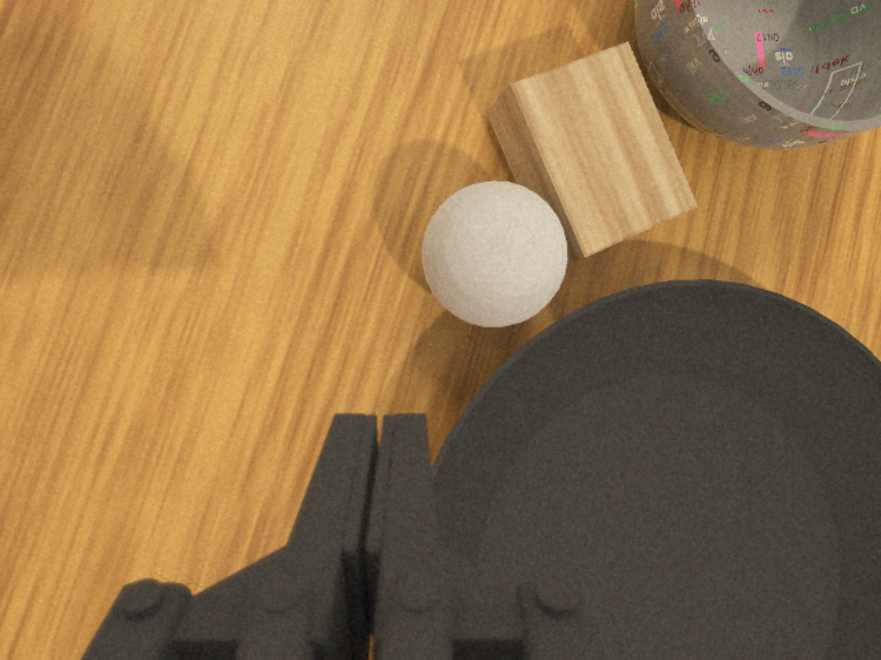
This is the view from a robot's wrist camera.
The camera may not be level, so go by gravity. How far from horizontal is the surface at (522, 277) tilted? about 26°
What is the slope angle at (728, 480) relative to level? about 0°
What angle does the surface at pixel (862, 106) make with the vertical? about 12°
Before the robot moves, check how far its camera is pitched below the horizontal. about 75°
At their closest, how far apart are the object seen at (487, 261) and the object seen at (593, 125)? about 0.004 metres
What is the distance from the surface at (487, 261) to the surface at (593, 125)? about 0.063 metres
